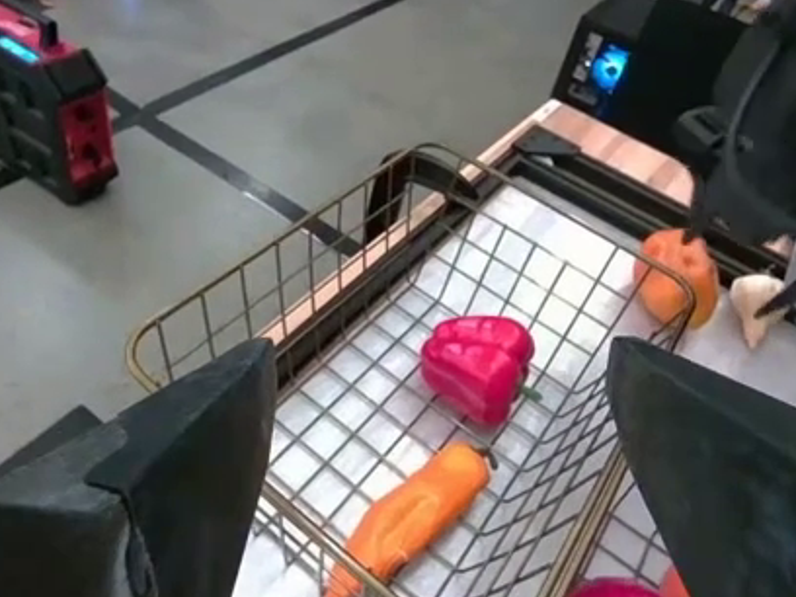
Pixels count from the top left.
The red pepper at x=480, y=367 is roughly 2.8 inches across.
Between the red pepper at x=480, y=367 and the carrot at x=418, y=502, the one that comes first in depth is the carrot.
